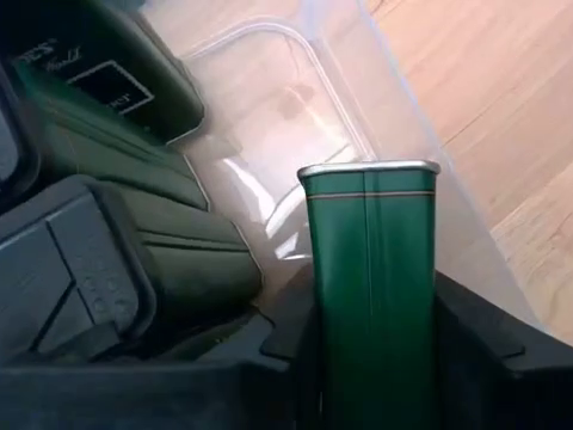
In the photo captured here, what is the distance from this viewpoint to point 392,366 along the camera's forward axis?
0.077 m

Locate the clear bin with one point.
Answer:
(337, 72)

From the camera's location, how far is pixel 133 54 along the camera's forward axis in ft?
0.347

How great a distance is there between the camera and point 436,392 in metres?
0.077

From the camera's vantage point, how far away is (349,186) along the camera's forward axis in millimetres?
77

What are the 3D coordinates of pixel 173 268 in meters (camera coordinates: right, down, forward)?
(-0.021, 0.010, 0.075)

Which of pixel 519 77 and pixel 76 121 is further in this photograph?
pixel 519 77

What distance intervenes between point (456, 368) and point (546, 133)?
115 millimetres

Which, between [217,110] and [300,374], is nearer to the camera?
[300,374]

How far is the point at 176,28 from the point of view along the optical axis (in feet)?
0.525

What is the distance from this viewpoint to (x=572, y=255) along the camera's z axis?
0.136m

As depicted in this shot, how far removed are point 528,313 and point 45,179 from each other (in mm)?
154

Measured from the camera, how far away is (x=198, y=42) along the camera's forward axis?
0.158 m

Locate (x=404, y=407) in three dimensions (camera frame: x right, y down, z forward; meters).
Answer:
(0.024, 0.040, 0.077)

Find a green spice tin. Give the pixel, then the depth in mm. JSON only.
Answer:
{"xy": [369, 281], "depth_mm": 78}

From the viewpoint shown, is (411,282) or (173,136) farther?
(173,136)

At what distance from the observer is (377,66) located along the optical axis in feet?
0.490

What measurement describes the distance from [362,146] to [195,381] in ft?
0.413

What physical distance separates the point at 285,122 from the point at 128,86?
59 millimetres
